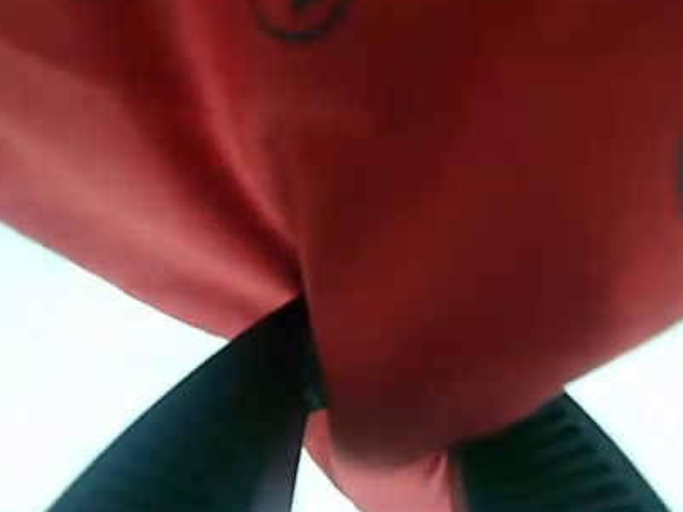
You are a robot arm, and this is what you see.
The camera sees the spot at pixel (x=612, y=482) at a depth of 8.9cm.
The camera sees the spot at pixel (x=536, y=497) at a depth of 8.7cm.
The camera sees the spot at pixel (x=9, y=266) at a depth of 15.4cm.
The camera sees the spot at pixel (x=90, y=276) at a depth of 15.1cm.
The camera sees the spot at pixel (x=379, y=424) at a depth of 12.0cm.
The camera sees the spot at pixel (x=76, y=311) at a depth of 15.6cm.
